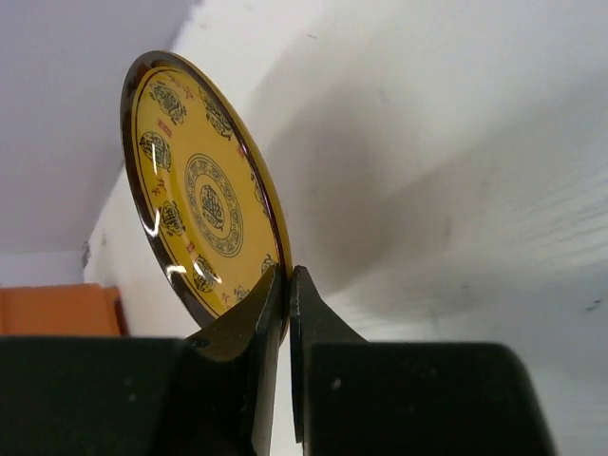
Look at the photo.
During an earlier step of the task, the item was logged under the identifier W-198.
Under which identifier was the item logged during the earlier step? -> The item was logged under the identifier W-198.
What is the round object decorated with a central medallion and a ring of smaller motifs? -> A decorated plate.
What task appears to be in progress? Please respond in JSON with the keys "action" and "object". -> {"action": "gripping by the rim", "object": "plate"}
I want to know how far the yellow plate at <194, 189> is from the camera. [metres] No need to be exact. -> 0.20 m.
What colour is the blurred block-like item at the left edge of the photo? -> The item at the left edge is orange.
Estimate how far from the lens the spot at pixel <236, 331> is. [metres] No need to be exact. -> 0.08 m.
